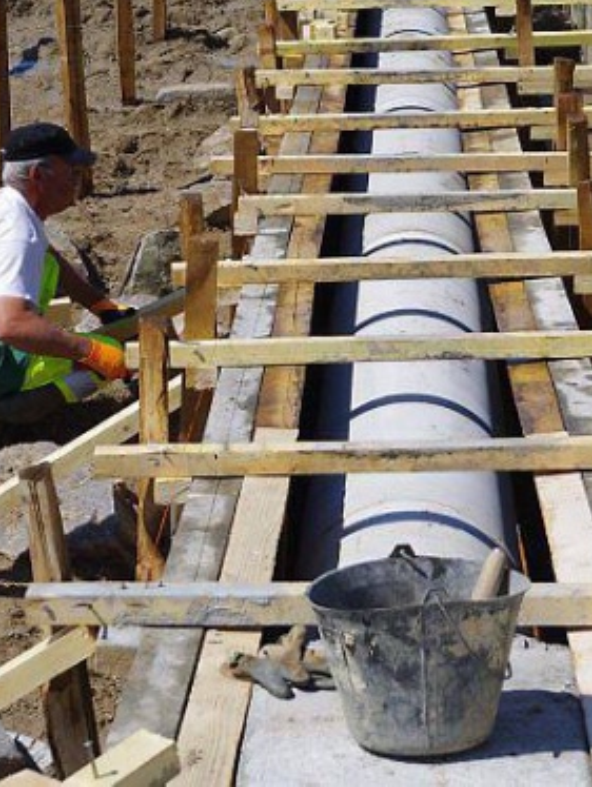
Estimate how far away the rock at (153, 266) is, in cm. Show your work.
Opposite edges: (167, 228), (144, 297)
Physical span ≈ 33.0 cm
Span in the image = √((167 - 144)² + (297 - 228)²) = 73 px
Focal length ≈ 1980 px
Depth = focal length · physical span / span in the image = 1980 · 33.0 / 73 = 895.1 cm
